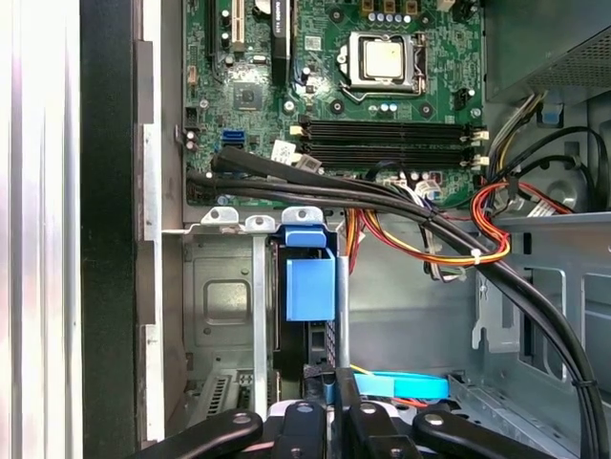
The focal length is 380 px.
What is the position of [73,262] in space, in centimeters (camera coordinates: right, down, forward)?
(-18.5, 2.2, 29.8)

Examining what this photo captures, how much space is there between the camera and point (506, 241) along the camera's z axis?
0.813 feet

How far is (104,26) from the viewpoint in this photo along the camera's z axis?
135mm

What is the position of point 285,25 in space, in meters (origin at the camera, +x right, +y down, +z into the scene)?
(-0.012, -0.128, 0.230)

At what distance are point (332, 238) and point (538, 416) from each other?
0.686 feet

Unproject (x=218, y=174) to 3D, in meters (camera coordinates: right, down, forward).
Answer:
(-0.065, -0.044, 0.277)

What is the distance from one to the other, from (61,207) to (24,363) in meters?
0.127

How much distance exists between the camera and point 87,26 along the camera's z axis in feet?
0.441

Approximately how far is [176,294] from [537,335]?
29.8 centimetres

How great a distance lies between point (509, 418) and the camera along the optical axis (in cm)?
24.9

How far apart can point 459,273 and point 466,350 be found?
85 millimetres

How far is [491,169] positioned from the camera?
0.308m

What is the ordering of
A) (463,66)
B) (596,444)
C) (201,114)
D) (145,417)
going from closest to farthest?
(145,417)
(596,444)
(201,114)
(463,66)

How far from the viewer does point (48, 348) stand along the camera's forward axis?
0.297 meters

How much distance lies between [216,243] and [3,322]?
0.176 meters

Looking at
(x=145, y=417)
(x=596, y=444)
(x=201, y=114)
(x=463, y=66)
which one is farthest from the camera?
(x=463, y=66)

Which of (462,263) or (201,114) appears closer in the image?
(462,263)

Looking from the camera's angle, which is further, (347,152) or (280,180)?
(347,152)

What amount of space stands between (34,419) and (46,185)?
18.6 cm

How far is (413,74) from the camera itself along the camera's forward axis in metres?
0.307

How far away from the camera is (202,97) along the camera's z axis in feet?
0.954

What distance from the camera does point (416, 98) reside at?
310 millimetres

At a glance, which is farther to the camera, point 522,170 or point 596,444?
point 522,170
